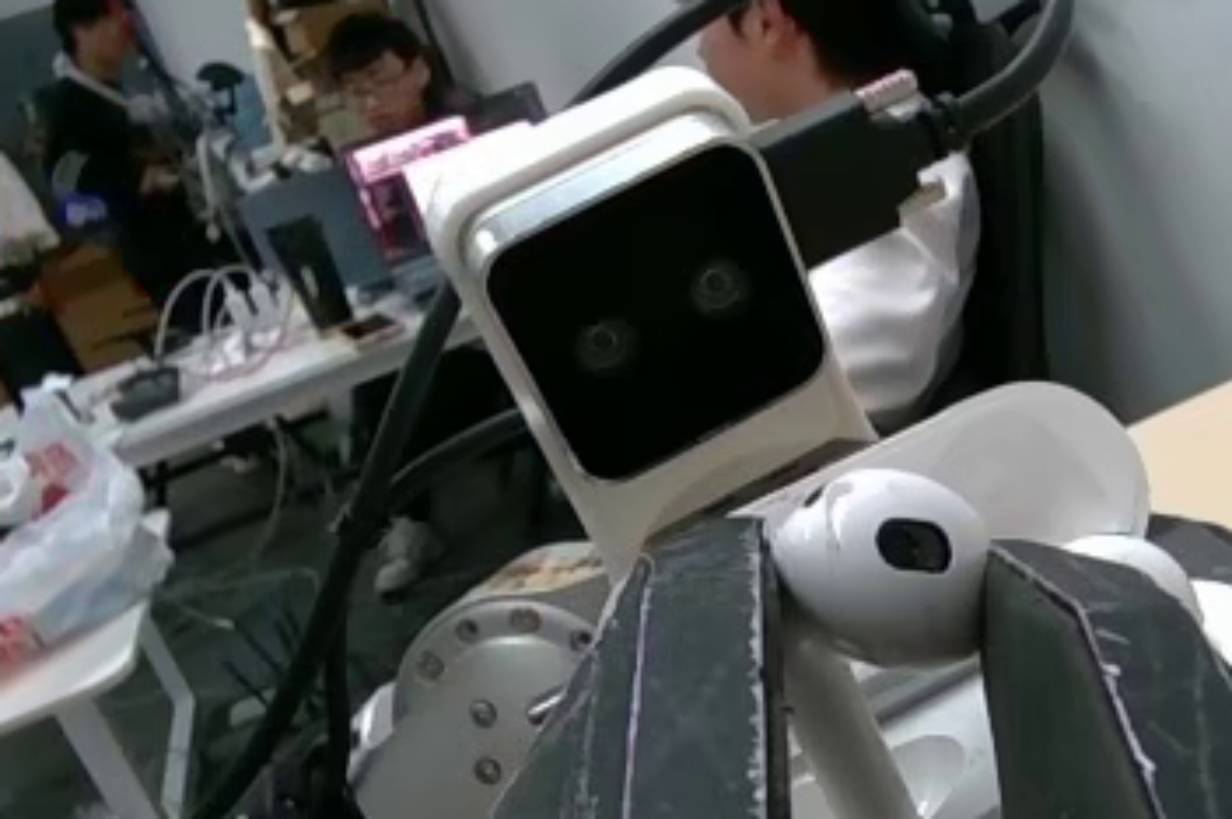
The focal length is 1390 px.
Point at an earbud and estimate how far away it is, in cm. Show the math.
Pixel: (883, 554)
Edge pixels: (867, 661), (888, 470)
Span in the image = sqrt((888 - 867)^2 + (661 - 470)^2) = 192 px
True span: about 1.4 cm
Distance from the camera = focal length * true span / span in the image = 1390 * 1.4 / 192 = 10.1 cm
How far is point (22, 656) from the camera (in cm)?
139.4
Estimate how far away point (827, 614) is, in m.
0.098
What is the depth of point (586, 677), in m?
0.076
